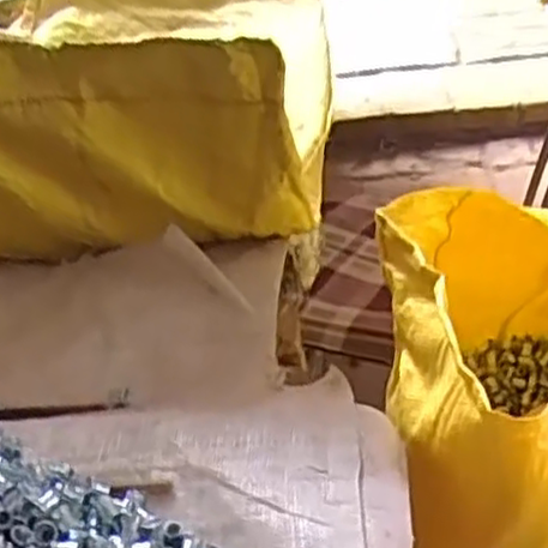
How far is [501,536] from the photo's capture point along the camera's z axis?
496 mm

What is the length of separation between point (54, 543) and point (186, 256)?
0.26 meters

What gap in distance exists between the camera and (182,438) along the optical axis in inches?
19.10

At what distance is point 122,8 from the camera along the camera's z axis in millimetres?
1021

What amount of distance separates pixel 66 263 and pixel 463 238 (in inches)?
11.98

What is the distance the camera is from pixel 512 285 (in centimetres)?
76.1

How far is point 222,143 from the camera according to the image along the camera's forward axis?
569 millimetres

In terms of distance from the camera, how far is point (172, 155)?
22.81 inches

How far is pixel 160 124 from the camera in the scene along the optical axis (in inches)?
22.03

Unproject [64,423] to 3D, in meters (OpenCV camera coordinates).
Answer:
(-0.126, 0.090, 0.507)

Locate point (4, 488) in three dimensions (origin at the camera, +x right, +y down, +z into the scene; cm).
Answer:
(-13.7, 10.9, 42.7)

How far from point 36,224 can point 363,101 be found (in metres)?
1.10

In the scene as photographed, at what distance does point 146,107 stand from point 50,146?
7.7cm

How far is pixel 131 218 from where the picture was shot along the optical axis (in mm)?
626

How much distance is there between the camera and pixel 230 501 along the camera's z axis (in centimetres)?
44.1

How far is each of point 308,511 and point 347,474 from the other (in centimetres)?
3.6

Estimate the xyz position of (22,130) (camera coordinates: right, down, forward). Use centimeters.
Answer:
(-16.6, -9.3, 57.5)

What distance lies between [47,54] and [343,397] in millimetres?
284
